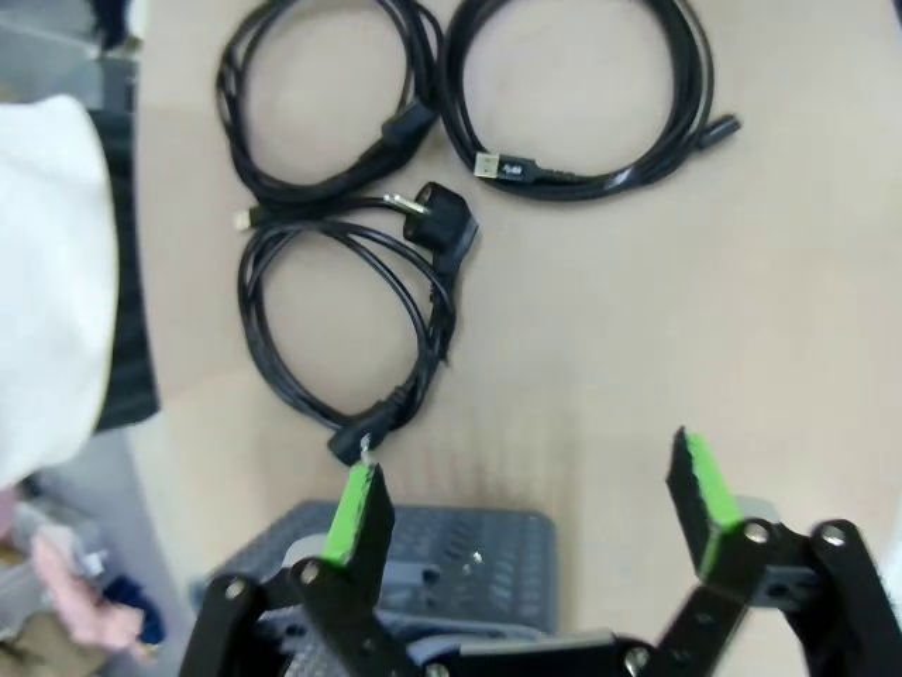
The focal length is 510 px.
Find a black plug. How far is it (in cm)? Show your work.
Position in the image: (443, 229)
Opposite edges: (409, 214), (471, 245)
Apparent size = sqrt((471 - 409)^2 + (245 - 214)^2) = 69 px
Real size ≈ 3.9 cm
Distance from the camera = focal length * real size / apparent size = 510 * 3.9 / 69 = 28.8 cm
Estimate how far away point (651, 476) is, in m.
0.31
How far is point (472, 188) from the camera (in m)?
0.30
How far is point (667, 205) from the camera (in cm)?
27.6
